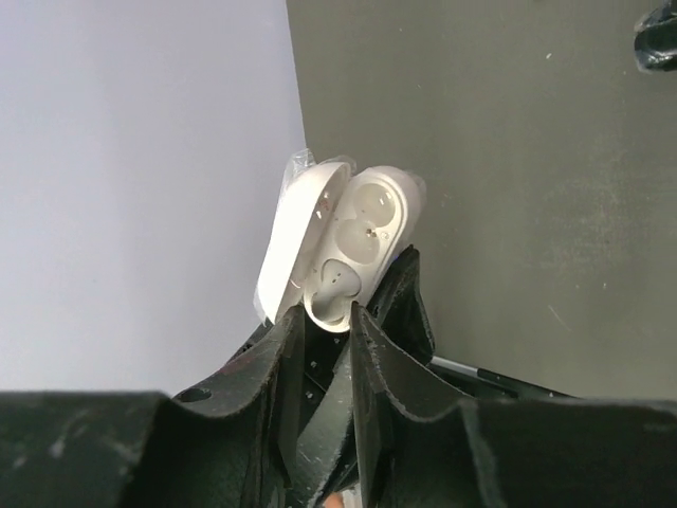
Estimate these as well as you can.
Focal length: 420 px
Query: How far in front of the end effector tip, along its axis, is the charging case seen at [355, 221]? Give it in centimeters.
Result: Approximately 1.6 cm.
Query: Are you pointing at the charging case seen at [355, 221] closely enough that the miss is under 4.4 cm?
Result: Yes.
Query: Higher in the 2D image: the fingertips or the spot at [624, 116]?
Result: The spot at [624, 116] is higher in the 2D image.
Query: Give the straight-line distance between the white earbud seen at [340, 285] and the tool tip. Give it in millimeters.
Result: 12 mm, roughly.
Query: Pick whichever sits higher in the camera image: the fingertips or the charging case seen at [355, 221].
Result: In the camera image, the charging case seen at [355, 221] appears higher than the fingertips.
